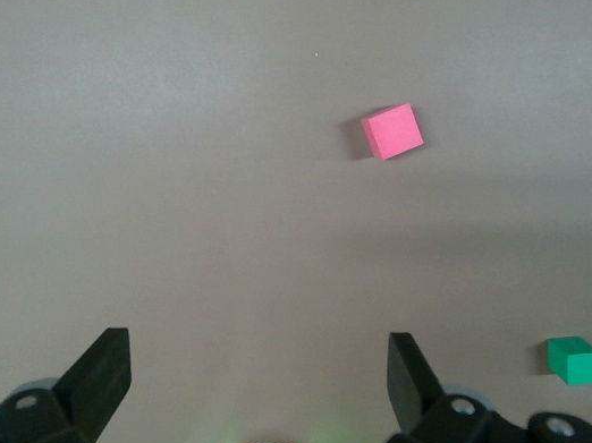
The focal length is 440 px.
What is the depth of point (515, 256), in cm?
67.4
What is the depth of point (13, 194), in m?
0.675
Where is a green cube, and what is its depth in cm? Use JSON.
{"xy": [574, 360], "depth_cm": 64.7}
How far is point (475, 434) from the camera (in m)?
0.095
